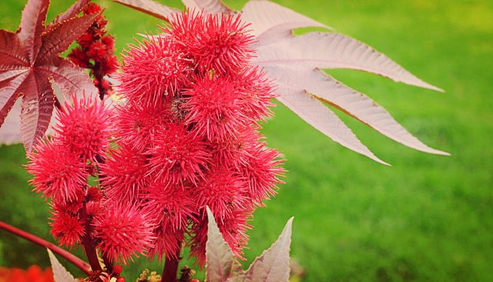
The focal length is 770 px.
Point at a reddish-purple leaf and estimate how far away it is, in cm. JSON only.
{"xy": [35, 108], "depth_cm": 34.1}
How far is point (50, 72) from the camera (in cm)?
36.0
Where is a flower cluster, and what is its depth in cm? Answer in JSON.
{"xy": [165, 147], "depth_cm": 31.1}
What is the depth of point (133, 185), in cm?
32.5
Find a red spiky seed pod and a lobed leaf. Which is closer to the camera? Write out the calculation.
Red spiky seed pod: pixel (153, 71), depth ~ 31.1 cm
Lobed leaf: pixel (334, 56), depth ~ 42.8 cm
Depths: 31.1 < 42.8
Closer: red spiky seed pod
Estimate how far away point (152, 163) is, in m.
0.314
